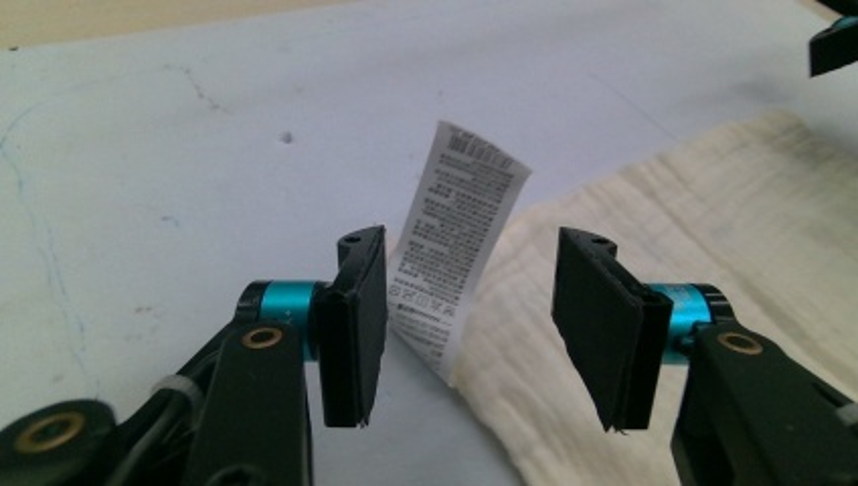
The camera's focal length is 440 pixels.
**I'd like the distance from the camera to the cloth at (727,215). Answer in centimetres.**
About 22.1 cm from the camera.

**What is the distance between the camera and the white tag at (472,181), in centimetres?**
The camera is 13.1 cm from the white tag at (472,181).

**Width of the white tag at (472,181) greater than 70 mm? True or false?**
False.

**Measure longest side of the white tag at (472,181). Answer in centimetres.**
That's around 6.9 cm.

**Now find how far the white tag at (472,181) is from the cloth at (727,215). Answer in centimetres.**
It's about 16.5 cm.

